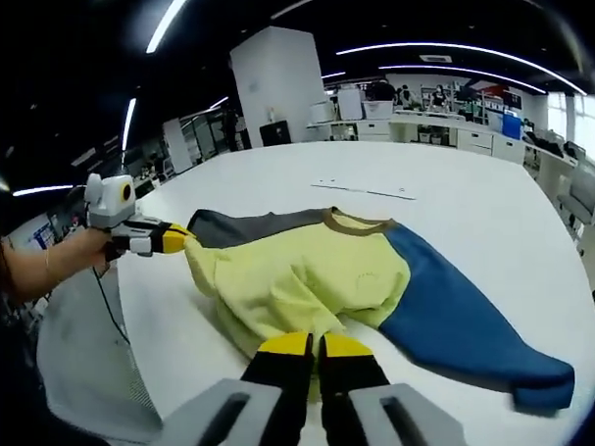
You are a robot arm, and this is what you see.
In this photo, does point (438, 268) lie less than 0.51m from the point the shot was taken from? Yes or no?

yes

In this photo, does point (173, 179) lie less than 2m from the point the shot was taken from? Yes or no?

yes

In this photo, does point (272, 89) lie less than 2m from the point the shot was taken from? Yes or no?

no

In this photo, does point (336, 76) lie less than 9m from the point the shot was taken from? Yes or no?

yes

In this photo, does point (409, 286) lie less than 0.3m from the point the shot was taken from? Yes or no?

yes

